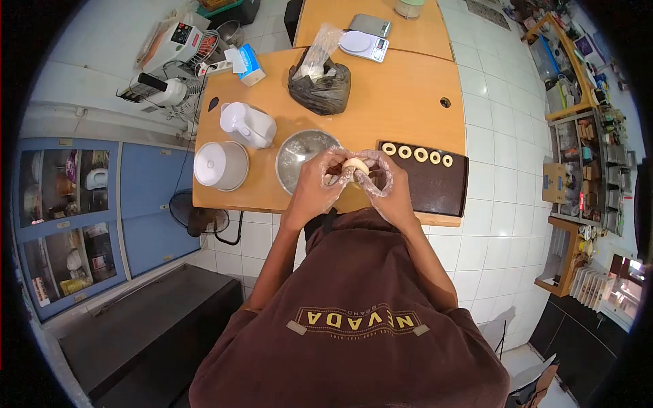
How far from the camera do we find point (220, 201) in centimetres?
84.5

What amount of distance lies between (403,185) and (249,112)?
0.525 metres

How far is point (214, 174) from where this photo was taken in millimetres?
688

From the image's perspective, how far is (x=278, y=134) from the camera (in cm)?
77.1

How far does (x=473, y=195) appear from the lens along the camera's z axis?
1.334 metres

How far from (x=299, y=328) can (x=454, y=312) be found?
12.08 inches

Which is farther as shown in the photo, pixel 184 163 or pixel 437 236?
pixel 437 236

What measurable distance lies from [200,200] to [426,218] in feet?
3.223

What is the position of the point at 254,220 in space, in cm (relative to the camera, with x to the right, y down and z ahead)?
(-58.4, 6.4, 154.1)

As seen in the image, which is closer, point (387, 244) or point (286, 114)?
point (387, 244)

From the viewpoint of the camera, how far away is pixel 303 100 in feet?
2.279

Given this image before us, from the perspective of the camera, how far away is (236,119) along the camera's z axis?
0.566 meters

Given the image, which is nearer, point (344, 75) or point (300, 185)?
point (300, 185)

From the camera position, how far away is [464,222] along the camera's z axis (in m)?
1.379

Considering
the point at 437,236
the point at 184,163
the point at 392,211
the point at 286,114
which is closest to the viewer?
the point at 392,211

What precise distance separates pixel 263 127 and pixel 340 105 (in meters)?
0.284

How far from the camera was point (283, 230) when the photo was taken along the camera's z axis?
364 mm

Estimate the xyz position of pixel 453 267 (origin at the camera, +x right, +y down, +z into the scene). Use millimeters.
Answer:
(976, 439, 1418)

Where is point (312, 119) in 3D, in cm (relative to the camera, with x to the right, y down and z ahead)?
(-6.8, -35.3, 74.7)

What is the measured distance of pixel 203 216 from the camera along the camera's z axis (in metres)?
1.344

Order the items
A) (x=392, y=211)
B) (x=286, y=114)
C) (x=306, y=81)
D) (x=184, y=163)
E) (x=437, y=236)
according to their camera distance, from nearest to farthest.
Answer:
(x=392, y=211)
(x=306, y=81)
(x=286, y=114)
(x=184, y=163)
(x=437, y=236)

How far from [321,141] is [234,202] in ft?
1.500

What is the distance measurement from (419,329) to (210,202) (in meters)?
0.937
